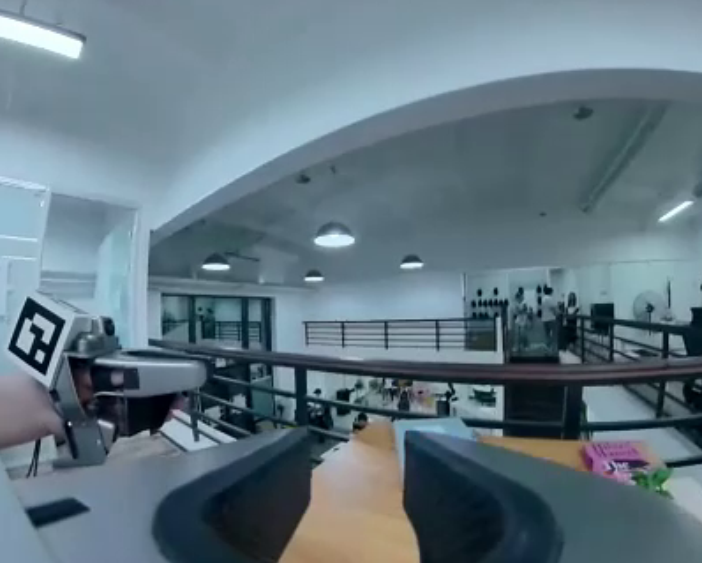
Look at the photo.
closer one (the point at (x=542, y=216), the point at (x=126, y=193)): the point at (x=126, y=193)
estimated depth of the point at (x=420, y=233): 6.43 m
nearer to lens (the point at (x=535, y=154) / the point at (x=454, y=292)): the point at (x=535, y=154)
